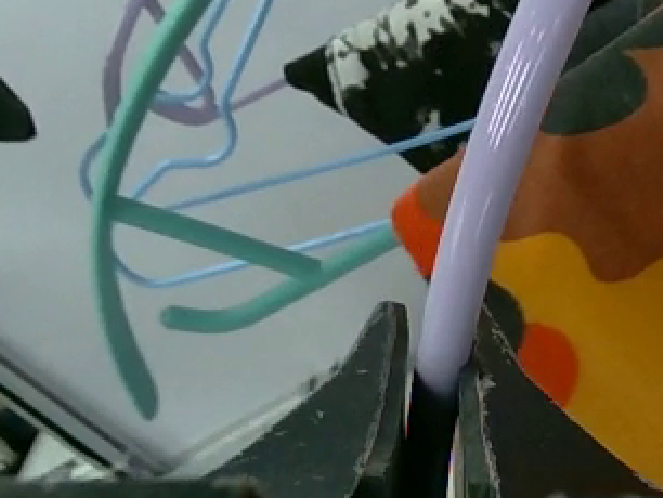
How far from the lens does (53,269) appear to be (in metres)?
0.807

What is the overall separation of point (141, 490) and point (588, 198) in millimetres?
184

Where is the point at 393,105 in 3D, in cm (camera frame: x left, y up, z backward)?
(-2.7, 6.3, -37.0)

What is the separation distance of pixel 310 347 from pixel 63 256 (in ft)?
0.784

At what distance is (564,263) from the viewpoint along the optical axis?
21.5 cm

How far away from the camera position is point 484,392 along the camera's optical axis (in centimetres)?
10.1

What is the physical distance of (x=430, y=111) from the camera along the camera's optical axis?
1.208ft

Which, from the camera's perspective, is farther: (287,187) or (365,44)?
(287,187)

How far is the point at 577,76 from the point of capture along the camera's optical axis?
20.4 cm

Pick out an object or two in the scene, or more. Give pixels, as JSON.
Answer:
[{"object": "lilac hanger", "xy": [570, 7]}]

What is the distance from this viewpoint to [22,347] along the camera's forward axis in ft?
2.824

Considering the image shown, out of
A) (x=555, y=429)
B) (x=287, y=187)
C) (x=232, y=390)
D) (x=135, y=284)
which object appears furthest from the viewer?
(x=232, y=390)

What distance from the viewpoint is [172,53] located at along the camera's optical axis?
20.8 cm

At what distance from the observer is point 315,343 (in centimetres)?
83.8

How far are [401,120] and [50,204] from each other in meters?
0.478

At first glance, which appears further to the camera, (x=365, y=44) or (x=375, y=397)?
(x=365, y=44)

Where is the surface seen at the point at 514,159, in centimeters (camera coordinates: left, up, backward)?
(-2.1, 1.0, -9.6)

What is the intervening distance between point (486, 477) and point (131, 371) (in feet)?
0.647
